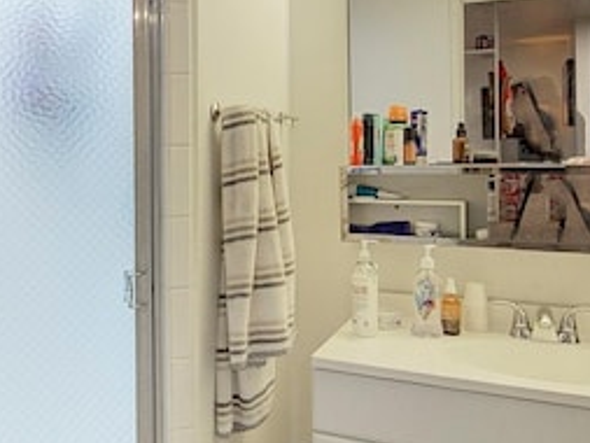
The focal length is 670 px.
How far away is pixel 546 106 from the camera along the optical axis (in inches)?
73.8

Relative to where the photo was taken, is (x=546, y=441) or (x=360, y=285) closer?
(x=546, y=441)

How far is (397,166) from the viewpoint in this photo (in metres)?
2.02

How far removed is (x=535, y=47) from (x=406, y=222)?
0.58m

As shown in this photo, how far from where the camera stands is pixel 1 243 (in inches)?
58.6

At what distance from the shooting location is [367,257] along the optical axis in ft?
6.23

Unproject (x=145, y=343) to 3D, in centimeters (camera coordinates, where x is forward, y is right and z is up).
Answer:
(164, -37, -30)

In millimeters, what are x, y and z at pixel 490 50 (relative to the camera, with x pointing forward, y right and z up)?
(1900, 514, 473)

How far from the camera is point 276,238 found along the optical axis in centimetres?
174

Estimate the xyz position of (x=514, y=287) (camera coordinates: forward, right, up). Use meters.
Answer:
(2.00, 0.57, -0.17)

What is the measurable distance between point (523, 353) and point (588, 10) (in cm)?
89

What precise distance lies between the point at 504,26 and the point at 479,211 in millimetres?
505

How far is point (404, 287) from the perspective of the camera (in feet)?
6.81

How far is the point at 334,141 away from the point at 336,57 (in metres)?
0.26

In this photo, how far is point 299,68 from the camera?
210cm

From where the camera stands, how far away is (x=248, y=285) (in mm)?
1666

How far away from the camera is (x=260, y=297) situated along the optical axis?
1.72 meters

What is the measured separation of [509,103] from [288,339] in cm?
86

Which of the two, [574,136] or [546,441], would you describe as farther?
[574,136]

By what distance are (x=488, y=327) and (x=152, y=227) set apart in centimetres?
98
